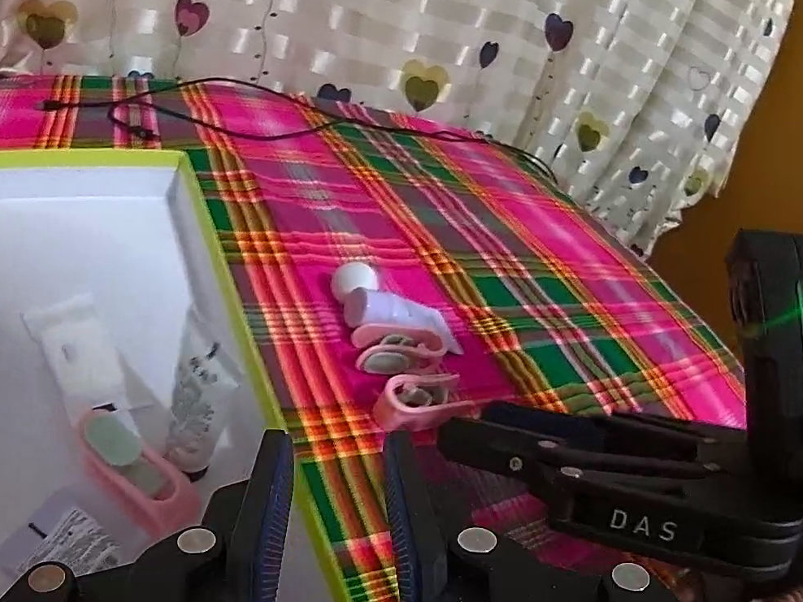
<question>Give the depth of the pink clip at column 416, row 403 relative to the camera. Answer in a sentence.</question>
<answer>From the lens, the pink clip at column 416, row 403 is about 231 mm away.</answer>
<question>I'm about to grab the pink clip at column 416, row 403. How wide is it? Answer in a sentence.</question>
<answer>The physical width of the pink clip at column 416, row 403 comes out to 26 mm.</answer>
